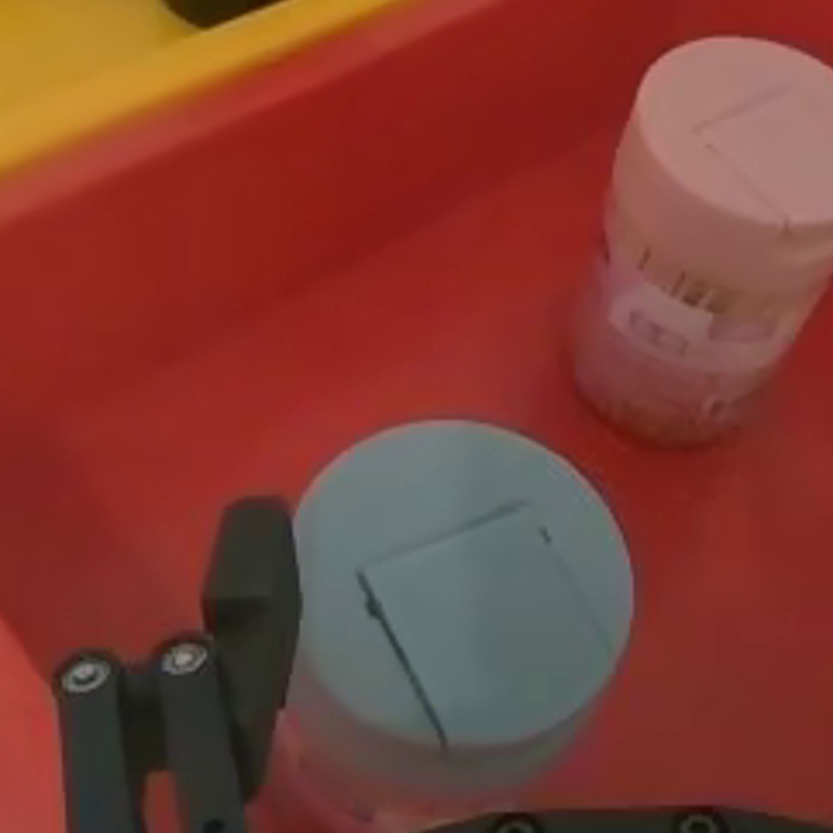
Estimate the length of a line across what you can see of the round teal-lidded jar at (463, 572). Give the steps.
True size ≈ 5.1 cm
Edges: (455, 796), (469, 422)
Apparent size = √((469 - 455)² + (796 - 422)²) = 374 px
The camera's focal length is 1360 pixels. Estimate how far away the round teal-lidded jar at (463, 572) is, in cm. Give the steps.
Distance from the camera = focal length · true size / apparent size = 1360 · 5.1 / 374 = 18.5 cm
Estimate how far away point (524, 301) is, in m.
0.318
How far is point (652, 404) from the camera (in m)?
0.287
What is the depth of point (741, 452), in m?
0.302
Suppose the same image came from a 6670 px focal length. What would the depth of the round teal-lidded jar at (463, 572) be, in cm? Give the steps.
Distance from the camera = focal length · true size / apparent size = 6670 · 5.1 / 374 = 91.0 cm
